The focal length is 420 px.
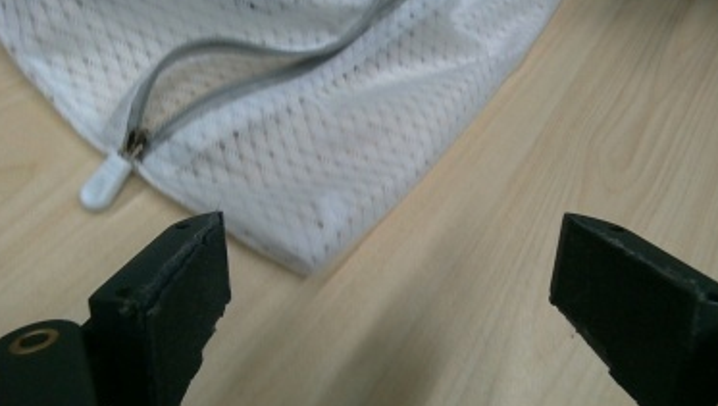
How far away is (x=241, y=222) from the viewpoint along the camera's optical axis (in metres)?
0.14

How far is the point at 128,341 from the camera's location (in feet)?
0.20

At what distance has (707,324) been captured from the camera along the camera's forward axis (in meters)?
0.06

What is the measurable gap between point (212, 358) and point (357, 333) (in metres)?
0.04

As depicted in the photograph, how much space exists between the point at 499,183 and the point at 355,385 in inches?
3.76

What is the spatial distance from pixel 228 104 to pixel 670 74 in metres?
0.22

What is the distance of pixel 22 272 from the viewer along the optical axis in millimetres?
122

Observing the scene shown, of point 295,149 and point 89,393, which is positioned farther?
point 295,149

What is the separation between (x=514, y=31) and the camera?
0.704ft

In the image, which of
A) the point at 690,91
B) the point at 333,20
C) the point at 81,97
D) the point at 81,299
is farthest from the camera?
the point at 690,91

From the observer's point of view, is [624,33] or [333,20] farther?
[624,33]

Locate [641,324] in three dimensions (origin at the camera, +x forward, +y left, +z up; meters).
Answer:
(0.073, -0.050, -0.021)

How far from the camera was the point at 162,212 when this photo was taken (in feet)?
0.46

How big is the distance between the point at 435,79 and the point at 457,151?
0.130 ft

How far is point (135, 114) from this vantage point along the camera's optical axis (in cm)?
15.0

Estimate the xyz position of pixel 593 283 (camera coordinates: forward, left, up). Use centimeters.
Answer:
(8.4, -4.7, -1.6)

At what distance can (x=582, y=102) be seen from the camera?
0.651 ft

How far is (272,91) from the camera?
167 millimetres

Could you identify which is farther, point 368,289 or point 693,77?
point 693,77

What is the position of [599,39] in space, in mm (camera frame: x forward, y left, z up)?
(226, -129, 88)

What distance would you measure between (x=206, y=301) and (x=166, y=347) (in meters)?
0.02

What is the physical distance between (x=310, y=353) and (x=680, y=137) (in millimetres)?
197

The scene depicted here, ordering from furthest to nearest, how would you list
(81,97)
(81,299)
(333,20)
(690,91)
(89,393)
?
(690,91) → (333,20) → (81,97) → (81,299) → (89,393)
